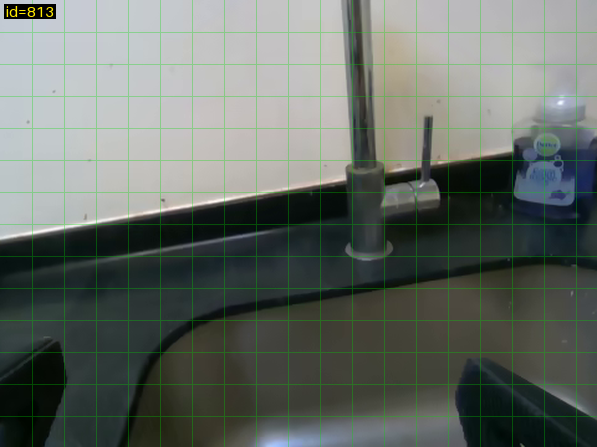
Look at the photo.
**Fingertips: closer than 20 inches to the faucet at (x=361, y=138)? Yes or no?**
yes

